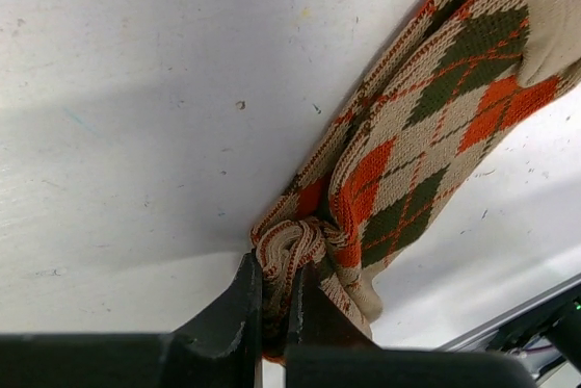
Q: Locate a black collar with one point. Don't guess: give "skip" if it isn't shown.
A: skip
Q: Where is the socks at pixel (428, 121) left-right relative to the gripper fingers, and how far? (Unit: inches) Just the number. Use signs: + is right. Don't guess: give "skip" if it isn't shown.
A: 1.9
